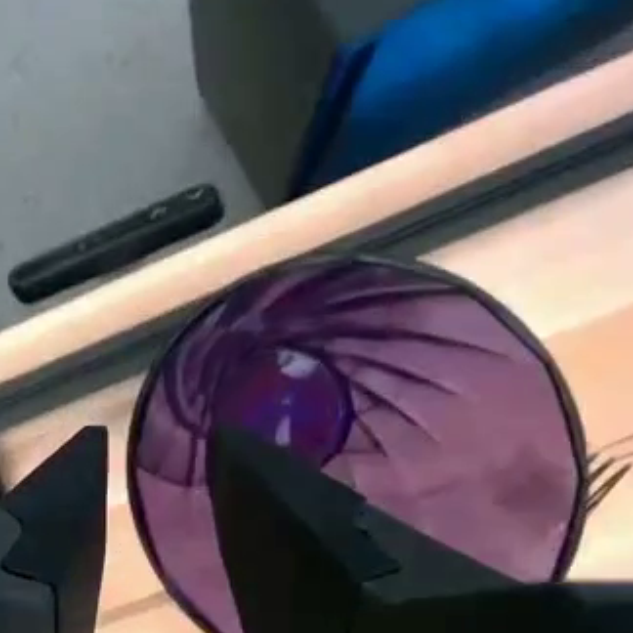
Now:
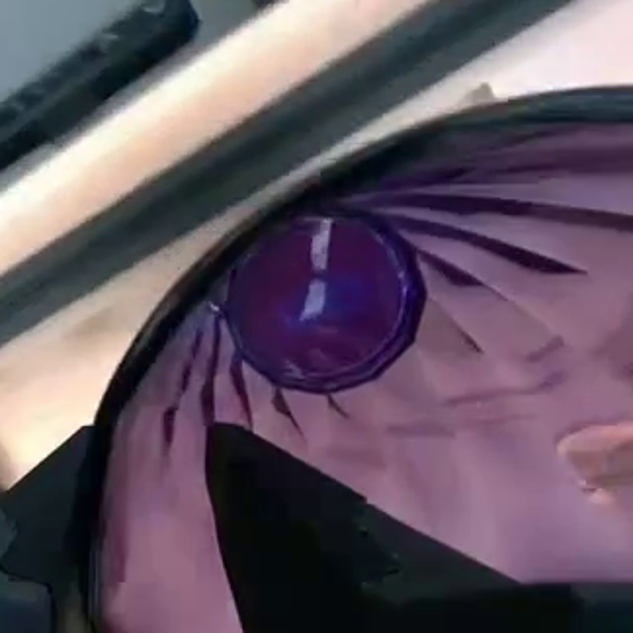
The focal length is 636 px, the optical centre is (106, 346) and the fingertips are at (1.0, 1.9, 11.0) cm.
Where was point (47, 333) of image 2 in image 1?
[81, 410]
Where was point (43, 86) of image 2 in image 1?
[102, 236]
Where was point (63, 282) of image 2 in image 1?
[104, 370]
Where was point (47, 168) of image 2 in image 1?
[102, 291]
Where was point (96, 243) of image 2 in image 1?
[132, 346]
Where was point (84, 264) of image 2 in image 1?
[120, 361]
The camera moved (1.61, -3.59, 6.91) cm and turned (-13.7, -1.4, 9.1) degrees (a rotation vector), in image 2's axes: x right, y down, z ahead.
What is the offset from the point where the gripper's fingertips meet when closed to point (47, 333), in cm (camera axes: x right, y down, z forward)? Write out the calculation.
Match in image 1: (81, 410)
Lens distortion: small
Corrected for the turn = (81, 410) rotated by (13.7, 1.4, -9.1) degrees = (95, 260)
Shift in y = 260 - 333 = -73 px
Pixels from centre = 260 - 346 = -86 px
Depth = (focal length * move down - pixels from centre * move ahead) / shift = (636 * (-3.59) - (-86) * 6.91) / (-73) = (-2283.24 - (-594.26)) / (-73) = -1688.98 / (-73) = 23.1 cm
Right of the camera = (x - centre x) * depth / focal length = (47 - 106) * 23.1 / 636 = -2.1 cm
Down from the camera = (y - centre y) * depth / focal length = (333 - 346) * 23.1 / 636 = -0.5 cm
From the fingertips = (right, down, depth) - fingertips = (-2.1, -0.5, 23.1) - (1.0, 1.9, 11.0) = (-3.1, -2.4, 12.1) cm
Is that point where the fingertips would close? no
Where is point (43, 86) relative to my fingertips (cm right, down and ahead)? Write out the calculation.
Match in image 1: (102, 236)
Lens distortion: small
Corrected for the turn = (102, 236) rotated by (13.7, 1.4, -9.1) degrees = (86, 71)
Shift in x = 86 - 43 = 43 px
Pixels from centre = 86 - 106 = -20 px
Depth = (focal length * move right - pixels from centre * move ahead) / shift = (636 * 1.61 - (-20) * 6.91) / 43 = (1023.96 - (-138.2)) / 43 = 1162.16 / 43 = 27.0 cm
Right of the camera = (x - centre x) * depth / focal length = (43 - 106) * 27.0 / 636 = -2.7 cm
Down from the camera = (y - centre y) * depth / focal length = (86 - 346) * 27.0 / 636 = -11.0 cm
From the fingertips = (right, down, depth) - fingertips = (-2.7, -11.0, 27.0) - (1.0, 1.9, 11.0) = (-3.7, -12.9, 16.0) cm
Is that point where the fingertips would close? no
